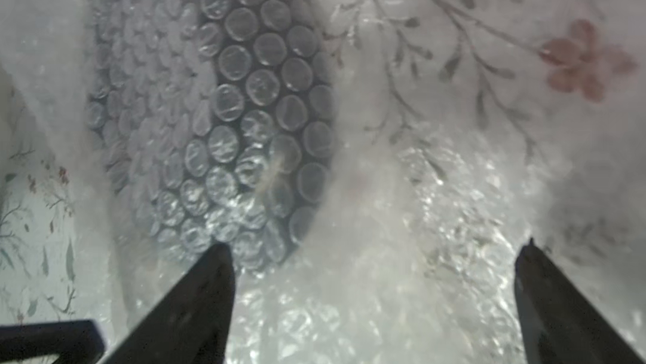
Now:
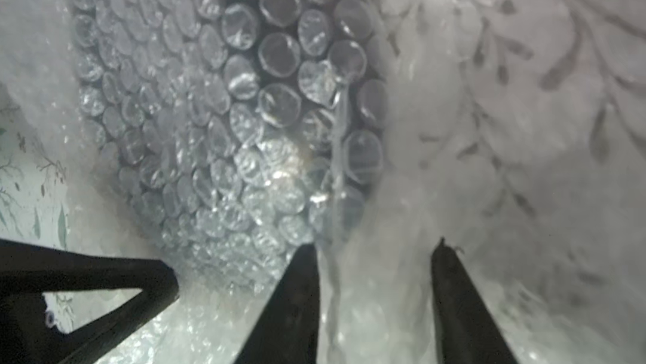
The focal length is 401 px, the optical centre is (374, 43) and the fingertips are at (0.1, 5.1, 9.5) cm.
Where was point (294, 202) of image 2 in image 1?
[267, 187]
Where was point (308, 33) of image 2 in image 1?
[266, 49]
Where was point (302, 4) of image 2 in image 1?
[260, 26]
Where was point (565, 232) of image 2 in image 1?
[466, 187]
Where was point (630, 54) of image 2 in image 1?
[493, 48]
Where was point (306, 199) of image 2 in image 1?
[274, 184]
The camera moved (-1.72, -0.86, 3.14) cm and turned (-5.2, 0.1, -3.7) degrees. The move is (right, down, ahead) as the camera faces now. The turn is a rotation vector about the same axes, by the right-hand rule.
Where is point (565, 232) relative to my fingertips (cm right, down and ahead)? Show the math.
Same point in image 1: (466, 187)
Lens distortion: small
Without the rotation = (466, 187) rotated by (5.2, -0.1, 3.7) degrees = (455, 152)
Shift in x = 455 - 565 = -110 px
Pixels from centre = 455 - 374 = 81 px
Depth = (focal length * move right - pixels from centre * move ahead) / shift = (401 * (-1.72) - 81 * 3.14) / (-110) = (-689.72 - 254.34) / (-110) = -944.06 / (-110) = 8.6 cm
Right of the camera ≈ 4.1 cm
Down from the camera ≈ 3.8 cm
Offset = (right, down, depth) - fingertips = (4.1, 3.8, 8.6) - (0.1, 5.1, 9.5) = (4.0, -1.3, -0.9) cm
If I closed now, would that point be between the fingertips? maybe
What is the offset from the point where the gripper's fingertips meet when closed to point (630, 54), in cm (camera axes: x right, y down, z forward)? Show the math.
Same point in image 1: (493, 48)
Lens distortion: small
Without the rotation = (493, 48) rotated by (5.2, -0.1, 3.7) degrees = (493, 19)
Shift in x = 493 - 630 = -137 px
Pixels from centre = 493 - 374 = 119 px
Depth = (focal length * move right - pixels from centre * move ahead) / shift = (401 * (-1.72) - 119 * 3.14) / (-137) = (-689.72 - 373.66) / (-137) = -1063.38 / (-137) = 7.8 cm
Right of the camera = (x - centre x) * depth / focal length = (630 - 374) * 7.8 / 401 = 5.0 cm
Down from the camera = (y - centre y) * depth / focal length = (54 - 43) * 7.8 / 401 = 0.2 cm
Offset = (right, down, depth) - fingertips = (5.0, 0.2, 7.8) - (0.1, 5.1, 9.5) = (4.9, -4.9, -1.7) cm
If I closed now, would that point be between the fingertips? no
